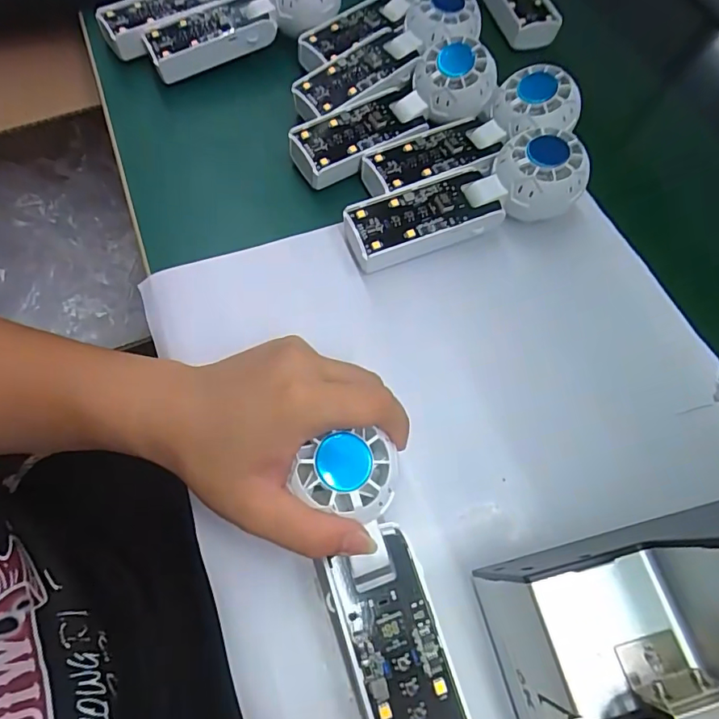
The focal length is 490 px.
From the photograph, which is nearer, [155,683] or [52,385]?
[52,385]

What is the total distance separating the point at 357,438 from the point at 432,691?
4.67 inches

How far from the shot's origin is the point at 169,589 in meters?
0.359

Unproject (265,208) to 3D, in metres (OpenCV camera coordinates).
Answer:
(-0.102, -0.164, 0.509)

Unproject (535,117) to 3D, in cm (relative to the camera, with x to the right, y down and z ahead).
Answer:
(12.9, -18.0, 35.7)

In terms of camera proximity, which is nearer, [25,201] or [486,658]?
[486,658]

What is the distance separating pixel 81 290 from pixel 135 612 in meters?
0.490

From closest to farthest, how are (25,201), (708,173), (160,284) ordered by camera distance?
1. (160,284)
2. (25,201)
3. (708,173)

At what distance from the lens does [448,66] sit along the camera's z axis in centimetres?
36.3

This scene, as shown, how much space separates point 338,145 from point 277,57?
0.436 feet

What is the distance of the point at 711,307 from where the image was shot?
1.352 metres

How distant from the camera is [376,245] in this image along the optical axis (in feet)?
1.071

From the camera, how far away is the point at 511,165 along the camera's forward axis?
13.41 inches

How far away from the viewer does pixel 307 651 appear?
0.264m

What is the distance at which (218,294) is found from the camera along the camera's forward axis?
35.1cm

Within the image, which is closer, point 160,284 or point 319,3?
point 160,284

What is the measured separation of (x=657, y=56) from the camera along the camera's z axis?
1.011m

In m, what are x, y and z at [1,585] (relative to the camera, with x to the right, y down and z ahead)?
(-0.206, 0.129, 0.276)

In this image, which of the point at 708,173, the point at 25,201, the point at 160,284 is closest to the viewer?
the point at 160,284

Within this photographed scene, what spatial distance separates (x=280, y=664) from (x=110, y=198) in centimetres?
66.7

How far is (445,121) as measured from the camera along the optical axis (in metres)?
0.382

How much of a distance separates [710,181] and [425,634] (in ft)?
4.264

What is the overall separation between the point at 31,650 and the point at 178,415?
16.7cm
